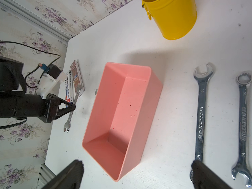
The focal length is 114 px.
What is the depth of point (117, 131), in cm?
35.9
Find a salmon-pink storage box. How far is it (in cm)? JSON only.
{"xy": [146, 114], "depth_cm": 26.4}
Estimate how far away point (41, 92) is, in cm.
31.2
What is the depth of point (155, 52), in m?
0.331
